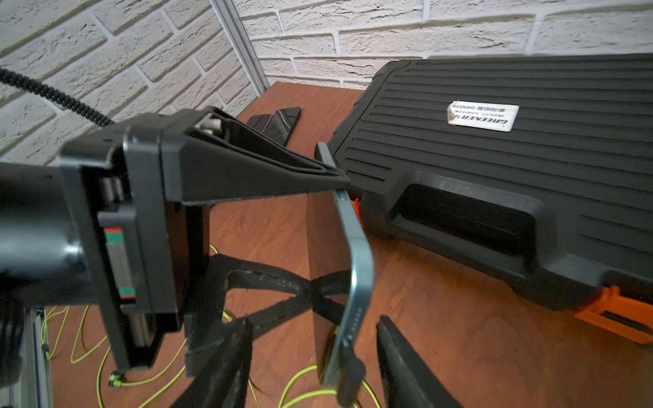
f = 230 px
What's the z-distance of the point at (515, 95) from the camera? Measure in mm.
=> approximately 253 millimetres
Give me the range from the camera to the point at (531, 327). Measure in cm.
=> approximately 20.2 centimetres
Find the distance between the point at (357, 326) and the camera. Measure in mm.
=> approximately 86 millimetres
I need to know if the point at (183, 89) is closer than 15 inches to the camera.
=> nope
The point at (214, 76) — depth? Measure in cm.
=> approximately 61.5 centimetres
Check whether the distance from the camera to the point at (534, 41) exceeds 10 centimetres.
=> yep
